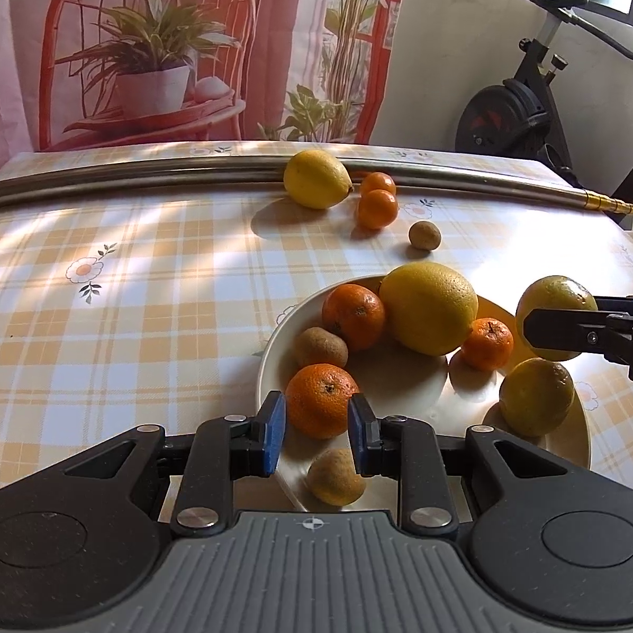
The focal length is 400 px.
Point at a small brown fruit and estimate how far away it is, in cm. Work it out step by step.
Pixel: (314, 346)
Endpoints: (292, 346), (346, 347)
Apparent span = √((346 - 292)² + (347 - 346)²) = 54 px
True span ≈ 3.0 cm
Distance = focal length · true span / apparent span = 400 · 3.0 / 54 = 22.2 cm
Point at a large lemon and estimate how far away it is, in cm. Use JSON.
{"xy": [431, 304], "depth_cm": 22.4}
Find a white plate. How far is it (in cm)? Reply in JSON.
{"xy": [399, 380], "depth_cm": 23.2}
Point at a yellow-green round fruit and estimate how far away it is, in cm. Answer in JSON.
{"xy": [537, 394], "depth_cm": 19.1}
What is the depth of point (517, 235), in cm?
40.0
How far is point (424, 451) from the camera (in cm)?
8.6
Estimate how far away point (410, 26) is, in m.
1.18
